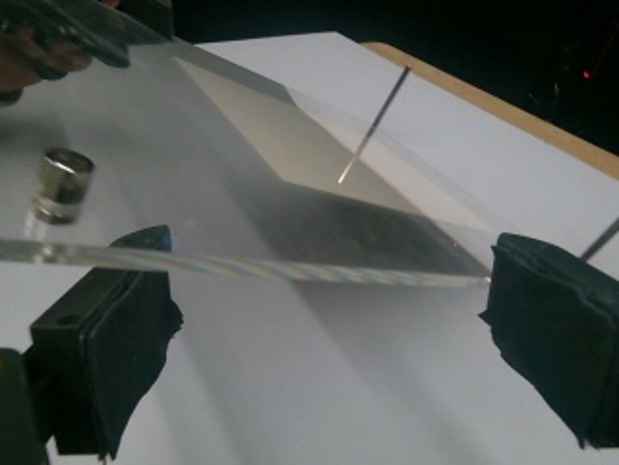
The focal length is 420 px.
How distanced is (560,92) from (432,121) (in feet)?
5.58

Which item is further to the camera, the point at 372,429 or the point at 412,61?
the point at 412,61

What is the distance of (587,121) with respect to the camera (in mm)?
1833

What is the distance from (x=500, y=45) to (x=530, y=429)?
162.2 cm

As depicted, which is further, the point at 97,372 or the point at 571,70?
the point at 571,70

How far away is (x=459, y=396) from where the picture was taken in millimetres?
215

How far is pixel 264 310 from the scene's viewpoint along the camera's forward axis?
0.792 feet

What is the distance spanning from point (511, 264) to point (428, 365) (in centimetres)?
15.5

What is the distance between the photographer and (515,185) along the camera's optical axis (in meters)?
0.38

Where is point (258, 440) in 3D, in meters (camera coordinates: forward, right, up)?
(0.186, -0.023, -0.093)

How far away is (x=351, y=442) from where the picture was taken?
0.19 m

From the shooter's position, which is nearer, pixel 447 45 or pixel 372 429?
pixel 372 429

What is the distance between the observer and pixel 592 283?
74 millimetres

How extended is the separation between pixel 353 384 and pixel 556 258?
15.1 centimetres

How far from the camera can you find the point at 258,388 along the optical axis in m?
0.20

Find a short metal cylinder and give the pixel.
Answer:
(64, 185)

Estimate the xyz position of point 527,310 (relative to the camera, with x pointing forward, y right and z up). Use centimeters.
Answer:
(8.4, 4.2, -1.5)

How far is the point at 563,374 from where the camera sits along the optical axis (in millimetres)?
75
